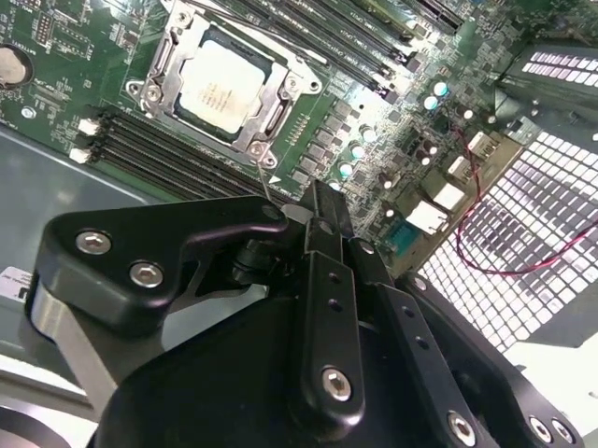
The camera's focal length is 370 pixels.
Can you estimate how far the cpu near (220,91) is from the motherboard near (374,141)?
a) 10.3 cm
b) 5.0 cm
a
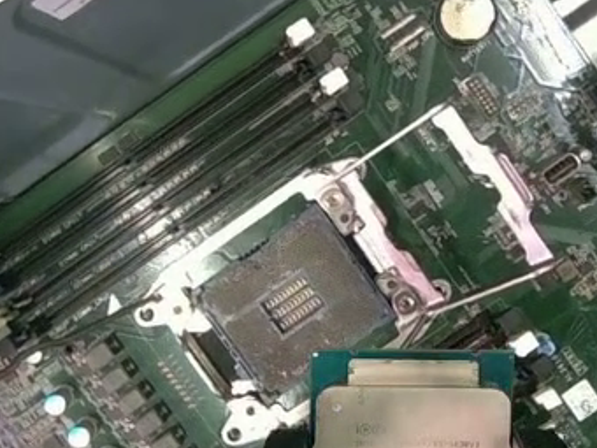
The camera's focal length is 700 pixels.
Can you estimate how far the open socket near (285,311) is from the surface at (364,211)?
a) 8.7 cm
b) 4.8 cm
b
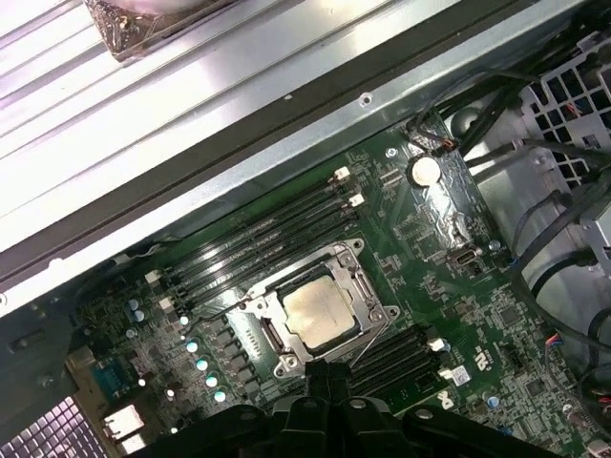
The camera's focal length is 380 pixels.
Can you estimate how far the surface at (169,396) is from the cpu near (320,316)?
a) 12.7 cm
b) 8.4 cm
a
